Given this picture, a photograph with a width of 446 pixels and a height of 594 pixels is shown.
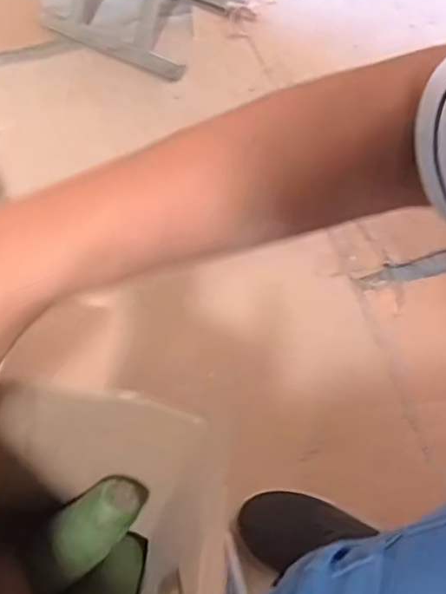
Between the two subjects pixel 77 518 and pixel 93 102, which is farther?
pixel 93 102

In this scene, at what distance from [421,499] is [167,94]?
75.7 cm

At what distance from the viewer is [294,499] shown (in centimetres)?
67.8

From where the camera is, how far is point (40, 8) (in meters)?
1.159

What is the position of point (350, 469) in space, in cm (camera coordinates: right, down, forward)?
(15.7, 21.3, 72.1)

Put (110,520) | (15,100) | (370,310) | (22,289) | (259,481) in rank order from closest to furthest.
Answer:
(22,289)
(110,520)
(259,481)
(370,310)
(15,100)

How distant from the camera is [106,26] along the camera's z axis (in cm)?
113.3

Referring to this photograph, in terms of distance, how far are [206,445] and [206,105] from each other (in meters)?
0.583

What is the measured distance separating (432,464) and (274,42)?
2.645 ft

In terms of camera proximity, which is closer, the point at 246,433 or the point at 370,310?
the point at 246,433

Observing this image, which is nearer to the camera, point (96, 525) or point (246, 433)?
point (96, 525)

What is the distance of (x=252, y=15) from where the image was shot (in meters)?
1.134

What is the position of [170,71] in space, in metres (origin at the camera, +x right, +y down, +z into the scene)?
(-0.089, -0.391, 1.043)

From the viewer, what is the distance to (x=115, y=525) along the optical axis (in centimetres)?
44.0

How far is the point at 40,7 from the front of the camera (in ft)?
3.802

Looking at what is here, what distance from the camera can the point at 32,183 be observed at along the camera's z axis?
0.988m

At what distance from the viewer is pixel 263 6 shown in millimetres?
1156

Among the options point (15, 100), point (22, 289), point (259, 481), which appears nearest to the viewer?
point (22, 289)

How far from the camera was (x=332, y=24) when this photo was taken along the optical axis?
115.2 centimetres

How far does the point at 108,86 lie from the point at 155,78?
8.3cm

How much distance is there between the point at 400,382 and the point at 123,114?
0.639m

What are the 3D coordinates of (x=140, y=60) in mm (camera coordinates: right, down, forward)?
(-142, -413, 1053)

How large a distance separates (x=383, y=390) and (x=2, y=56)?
0.872 metres
